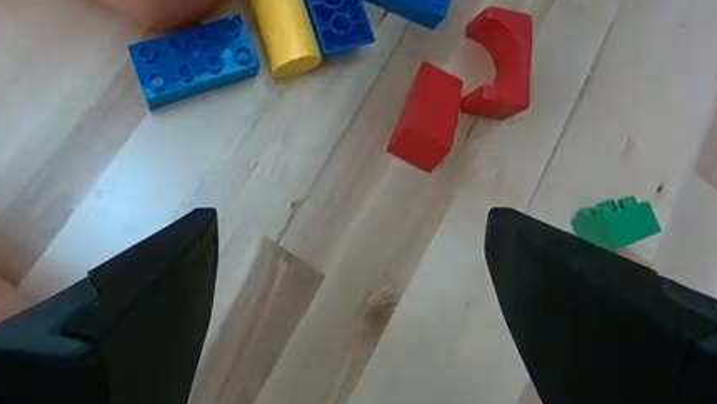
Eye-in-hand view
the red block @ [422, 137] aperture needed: 3 cm
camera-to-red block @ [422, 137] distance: 30 cm
